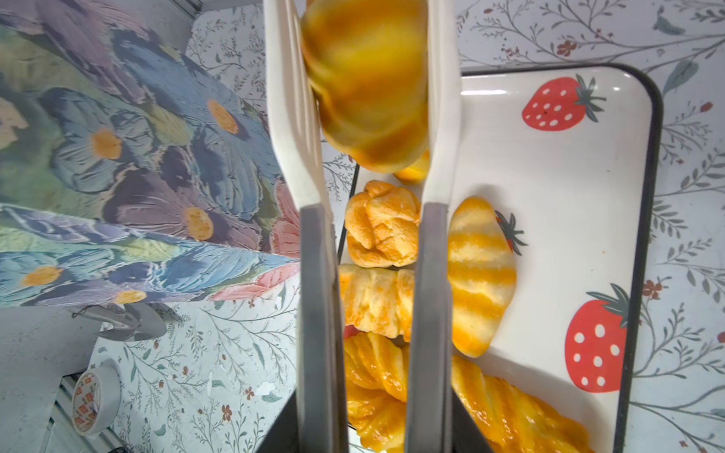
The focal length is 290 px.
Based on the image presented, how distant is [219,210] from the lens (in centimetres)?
25.6

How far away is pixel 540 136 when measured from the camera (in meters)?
0.27

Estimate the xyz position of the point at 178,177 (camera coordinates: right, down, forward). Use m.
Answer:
(-0.143, -0.035, 0.233)

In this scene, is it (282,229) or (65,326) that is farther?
(65,326)

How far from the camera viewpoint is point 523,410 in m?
0.21

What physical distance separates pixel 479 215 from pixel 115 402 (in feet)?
2.03

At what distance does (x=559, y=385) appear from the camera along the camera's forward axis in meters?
0.23

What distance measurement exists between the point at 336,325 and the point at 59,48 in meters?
0.24

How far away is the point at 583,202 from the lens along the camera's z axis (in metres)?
0.24

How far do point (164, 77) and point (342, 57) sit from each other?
24.0 centimetres

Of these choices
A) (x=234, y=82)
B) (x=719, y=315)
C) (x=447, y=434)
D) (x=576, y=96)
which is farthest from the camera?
(x=234, y=82)

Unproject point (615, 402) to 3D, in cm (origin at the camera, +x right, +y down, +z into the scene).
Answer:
(18.7, 12.2, 20.4)

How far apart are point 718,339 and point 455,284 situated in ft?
0.60

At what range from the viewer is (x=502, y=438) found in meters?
0.21

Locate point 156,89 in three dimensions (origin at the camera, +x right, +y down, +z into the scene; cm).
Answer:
(-16.5, -10.3, 24.1)

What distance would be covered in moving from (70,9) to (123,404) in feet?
1.74

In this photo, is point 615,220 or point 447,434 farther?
point 615,220

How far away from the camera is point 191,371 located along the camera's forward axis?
1.405 feet

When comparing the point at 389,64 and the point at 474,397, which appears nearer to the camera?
the point at 389,64

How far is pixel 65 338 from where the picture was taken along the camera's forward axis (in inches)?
22.54

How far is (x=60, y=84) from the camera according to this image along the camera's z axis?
0.582ft

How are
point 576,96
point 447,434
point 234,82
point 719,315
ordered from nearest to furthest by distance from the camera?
point 447,434 → point 719,315 → point 576,96 → point 234,82

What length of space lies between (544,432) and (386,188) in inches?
8.73
